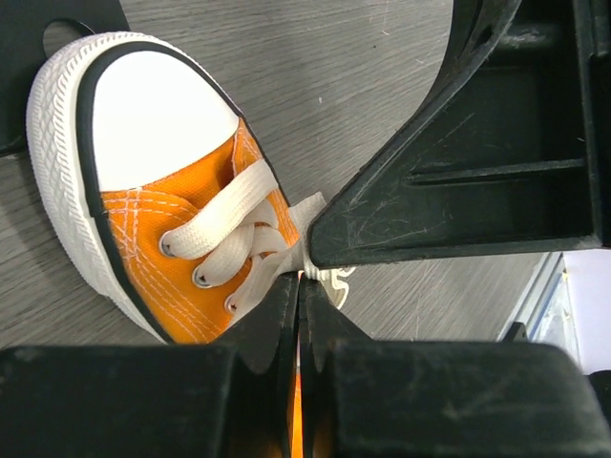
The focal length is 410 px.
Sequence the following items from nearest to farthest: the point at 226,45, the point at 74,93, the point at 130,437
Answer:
the point at 130,437 < the point at 74,93 < the point at 226,45

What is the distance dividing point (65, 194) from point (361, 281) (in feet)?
0.638

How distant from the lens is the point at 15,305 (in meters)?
0.140

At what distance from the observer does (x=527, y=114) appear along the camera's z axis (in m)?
0.121

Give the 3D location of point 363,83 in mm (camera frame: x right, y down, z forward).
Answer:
(39, -100, 282)

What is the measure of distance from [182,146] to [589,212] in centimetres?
12.4

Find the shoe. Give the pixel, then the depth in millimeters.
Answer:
(177, 239), 127 millimeters

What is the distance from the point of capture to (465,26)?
0.454 ft

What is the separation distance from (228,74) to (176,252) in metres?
0.111

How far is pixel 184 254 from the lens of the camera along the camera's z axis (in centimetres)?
13.0

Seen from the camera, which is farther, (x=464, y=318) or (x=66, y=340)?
(x=464, y=318)

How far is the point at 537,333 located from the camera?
1.722 feet

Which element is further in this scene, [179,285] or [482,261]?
[482,261]

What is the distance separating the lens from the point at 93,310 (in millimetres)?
158

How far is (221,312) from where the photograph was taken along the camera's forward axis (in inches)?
5.89

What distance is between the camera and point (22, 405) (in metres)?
0.031

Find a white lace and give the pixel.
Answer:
(305, 212)

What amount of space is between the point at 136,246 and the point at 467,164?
0.106 metres

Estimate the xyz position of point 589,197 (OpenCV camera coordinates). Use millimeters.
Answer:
(78, -9, 113)
